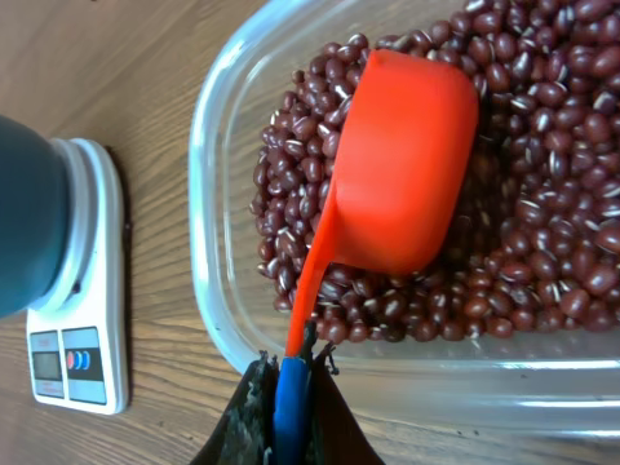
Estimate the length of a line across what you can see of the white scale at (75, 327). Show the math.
Real size ~ 20.9 cm
Edge pixels: (72, 139), (78, 408)
Apparent size = sqrt((78 - 72)**2 + (408 - 139)**2) = 269 px
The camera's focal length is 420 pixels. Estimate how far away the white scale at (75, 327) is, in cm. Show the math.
Depth = focal length * real size / apparent size = 420 * 20.9 / 269 = 32.6 cm
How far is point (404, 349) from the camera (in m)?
0.17
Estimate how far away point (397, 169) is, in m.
0.10
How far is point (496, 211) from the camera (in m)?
0.12
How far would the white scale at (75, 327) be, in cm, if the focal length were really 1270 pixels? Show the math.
Depth = focal length * real size / apparent size = 1270 * 20.9 / 269 = 98.7 cm
